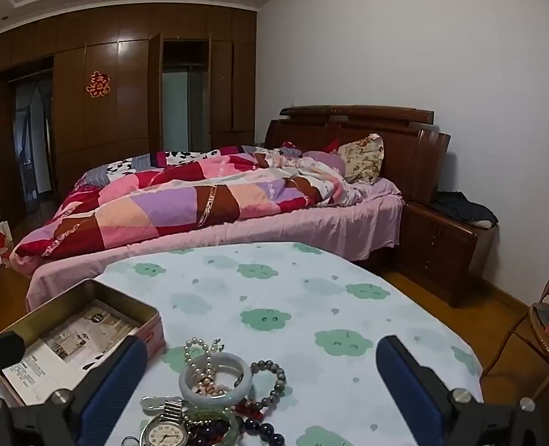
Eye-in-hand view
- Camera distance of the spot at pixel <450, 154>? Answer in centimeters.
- approx. 156.8 cm
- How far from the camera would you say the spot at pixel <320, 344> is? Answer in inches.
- approx. 12.1 in
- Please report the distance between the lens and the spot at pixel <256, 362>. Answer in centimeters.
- approx. 28.1 cm
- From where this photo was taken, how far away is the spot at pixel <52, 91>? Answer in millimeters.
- approx. 2171 mm
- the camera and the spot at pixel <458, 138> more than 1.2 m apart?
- yes
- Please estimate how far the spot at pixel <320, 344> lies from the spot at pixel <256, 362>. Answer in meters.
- approx. 0.081 m
